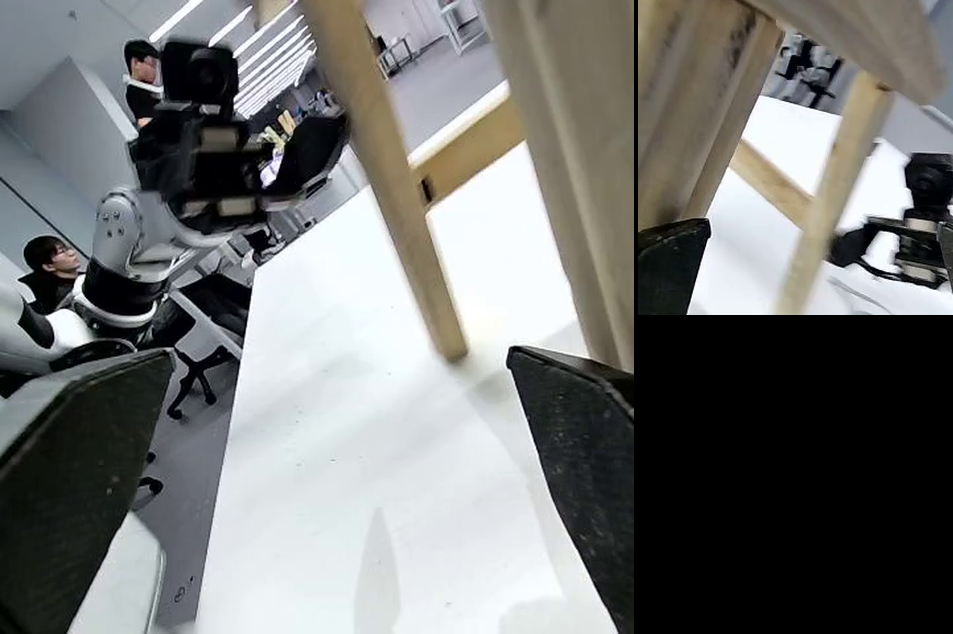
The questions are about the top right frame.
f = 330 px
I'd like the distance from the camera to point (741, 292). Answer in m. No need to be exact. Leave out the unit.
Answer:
0.30
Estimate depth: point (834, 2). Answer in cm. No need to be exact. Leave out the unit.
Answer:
8
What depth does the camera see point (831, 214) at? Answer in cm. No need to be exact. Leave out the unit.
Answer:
24
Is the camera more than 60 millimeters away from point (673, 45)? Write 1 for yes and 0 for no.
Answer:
1
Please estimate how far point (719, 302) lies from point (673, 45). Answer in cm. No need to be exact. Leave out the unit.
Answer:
25
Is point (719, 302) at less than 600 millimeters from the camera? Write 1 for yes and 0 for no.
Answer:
1
